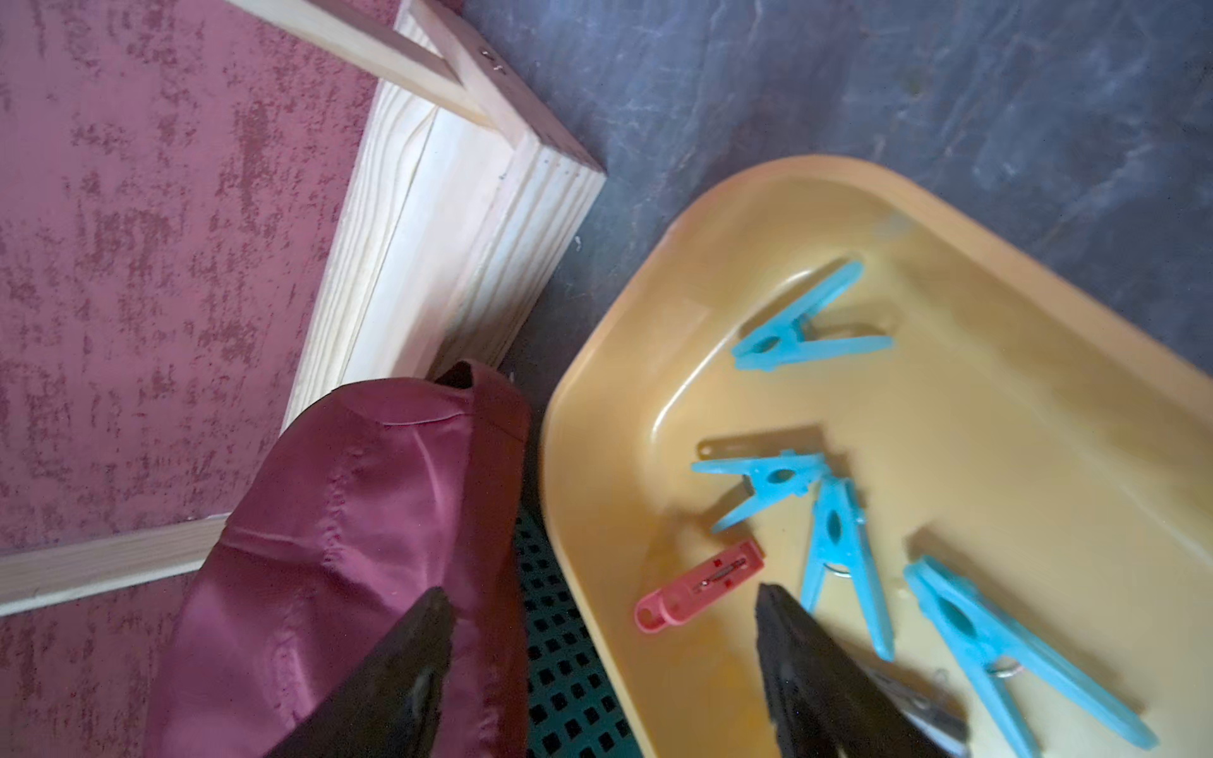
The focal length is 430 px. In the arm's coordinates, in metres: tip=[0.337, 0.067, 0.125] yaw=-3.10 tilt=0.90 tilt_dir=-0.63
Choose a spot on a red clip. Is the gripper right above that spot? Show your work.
Red clip: at (698, 583)
Going straight down, the gripper lands at: (791, 515)
Gap right in the image ≈ -0.020 m
Gap up in the image ≈ -0.020 m
Image right, in the arm's axes = (cos(yaw), sin(yaw)) = (cos(-3.10), sin(-3.10)) = (-0.999, -0.042)
Image up, in the arm's axes = (-sin(yaw), cos(yaw)) = (0.042, -0.999)
Move = gap right · image right + gap up · image up = -0.020 · (-0.999, -0.042) + (-0.020) · (0.042, -0.999) = (0.019, 0.021) m
New position = tip + move = (0.337, 0.067) + (0.019, 0.021) = (0.356, 0.088) m
Length of the move = √(0.019² + 0.021²) = 0.028 m
Lined up (within 0.02 m)? 0.028 ≥ 0.02, so no
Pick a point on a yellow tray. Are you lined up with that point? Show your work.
Yellow tray: at (985, 459)
Going straight down, the gripper lands at: (791, 515)
Gap right in the image ≈ 0.059 m
Gap up in the image ≈ 0.027 m
Image right, in the arm's axes = (cos(yaw), sin(yaw)) = (cos(-3.10), sin(-3.10)) = (-0.999, -0.042)
Image up, in the arm's axes = (-sin(yaw), cos(yaw)) = (0.042, -0.999)
Move = gap right · image right + gap up · image up = 0.059 · (-0.999, -0.042) + 0.027 · (0.042, -0.999) = (-0.058, -0.029) m
New position = tip + move = (0.337, 0.067) + (-0.058, -0.029) = (0.279, 0.038) m
Length of the move = √((-0.058)² + (-0.029)²) = 0.065 m
Lined up (within 0.02 m)? 0.065 ≥ 0.02, so no
